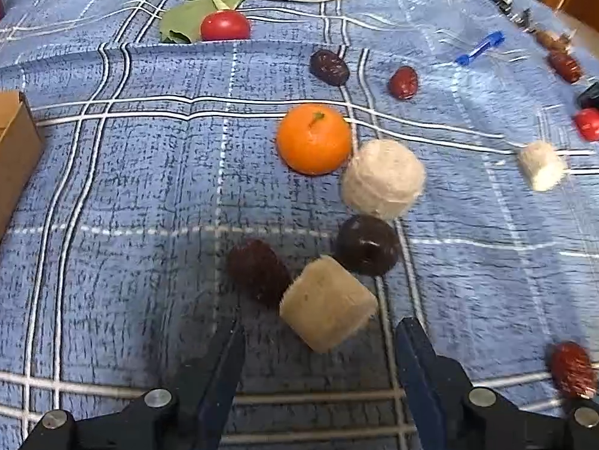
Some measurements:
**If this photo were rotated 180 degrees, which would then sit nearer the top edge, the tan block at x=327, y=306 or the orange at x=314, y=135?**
the tan block

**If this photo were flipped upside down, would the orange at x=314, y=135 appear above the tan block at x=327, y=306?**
no

